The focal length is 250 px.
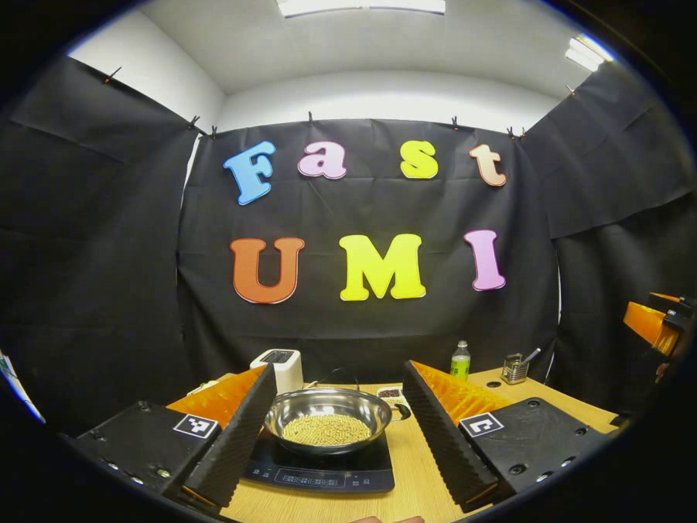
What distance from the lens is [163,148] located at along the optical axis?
81.6cm

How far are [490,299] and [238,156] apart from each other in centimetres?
136.8

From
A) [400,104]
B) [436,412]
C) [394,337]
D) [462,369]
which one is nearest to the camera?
[436,412]

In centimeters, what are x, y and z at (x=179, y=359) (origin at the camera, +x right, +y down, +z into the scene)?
(-69.3, 46.0, 76.4)

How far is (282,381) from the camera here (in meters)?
0.578

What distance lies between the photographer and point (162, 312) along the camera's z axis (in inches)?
29.88

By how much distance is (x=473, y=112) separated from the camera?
154.3 cm

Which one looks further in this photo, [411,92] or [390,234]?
[411,92]

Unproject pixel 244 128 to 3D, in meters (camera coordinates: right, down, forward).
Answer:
(-0.596, -0.869, 1.132)

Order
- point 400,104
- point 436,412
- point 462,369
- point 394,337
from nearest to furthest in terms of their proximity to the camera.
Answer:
point 436,412 → point 462,369 → point 394,337 → point 400,104

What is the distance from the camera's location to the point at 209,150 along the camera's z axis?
1.046 meters

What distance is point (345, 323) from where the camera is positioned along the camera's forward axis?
92.4 centimetres

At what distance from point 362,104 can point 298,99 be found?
2.030 ft

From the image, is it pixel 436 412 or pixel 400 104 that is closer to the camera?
pixel 436 412

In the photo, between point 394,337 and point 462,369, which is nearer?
point 462,369

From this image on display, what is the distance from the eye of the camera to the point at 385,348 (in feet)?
2.916

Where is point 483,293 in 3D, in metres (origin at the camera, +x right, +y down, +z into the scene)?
(0.546, 0.148, 0.884)

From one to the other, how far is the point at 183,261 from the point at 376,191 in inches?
36.11

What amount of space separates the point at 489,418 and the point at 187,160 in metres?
1.422

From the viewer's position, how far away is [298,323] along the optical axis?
92.3cm

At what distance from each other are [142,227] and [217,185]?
0.435m

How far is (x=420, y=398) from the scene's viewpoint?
0.108 meters

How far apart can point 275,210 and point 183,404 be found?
1.012 meters
